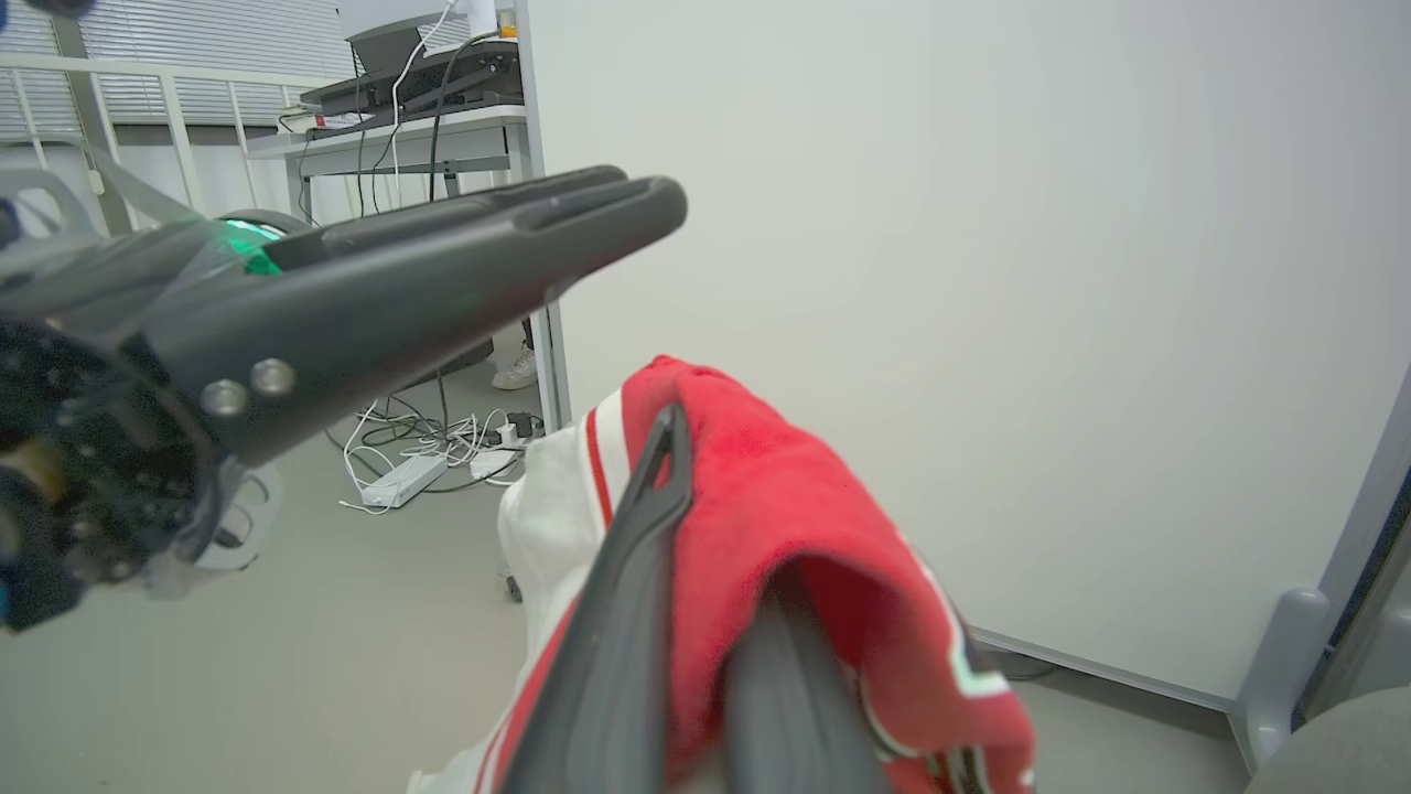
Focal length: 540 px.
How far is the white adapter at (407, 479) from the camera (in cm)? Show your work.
Physical span ≈ 19.8 cm
Edges: (368, 505), (443, 457)
Span in the image = √((443 − 368)² + (505 − 457)²) = 89 px
Distance from the camera = focal length × physical span / span in the image = 540 × 19.8 / 89 = 120.1 cm
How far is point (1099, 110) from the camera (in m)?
0.48
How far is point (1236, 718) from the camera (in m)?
0.56
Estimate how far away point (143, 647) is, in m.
0.81
